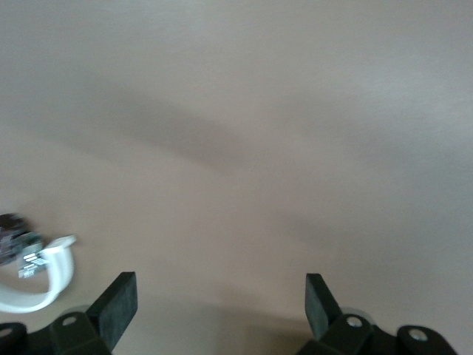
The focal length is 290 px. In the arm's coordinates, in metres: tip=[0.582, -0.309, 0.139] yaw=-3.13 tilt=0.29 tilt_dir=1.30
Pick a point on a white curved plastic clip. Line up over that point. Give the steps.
White curved plastic clip: pixel (15, 301)
Going straight down, the gripper lands at: (240, 189)
Offset right in the image ≈ -0.313 m
Offset up in the image ≈ -0.174 m
Image right, in the arm's axes = (cos(yaw), sin(yaw)) = (cos(-3.13), sin(-3.13)) = (-1.000, -0.012)
Image up, in the arm's axes = (-sin(yaw), cos(yaw)) = (0.012, -1.000)
Move = offset right × image right + offset up × image up = -0.313 × (-1.000, -0.012) + (-0.174) × (0.012, -1.000) = (0.311, 0.178) m
New position = tip + move = (0.582, -0.309) + (0.311, 0.178) = (0.893, -0.131) m
Length of the move = √(0.311² + 0.178²) = 0.358 m
Lined up before moving (within 0.02 m)? 0.358 ≥ 0.02, so no
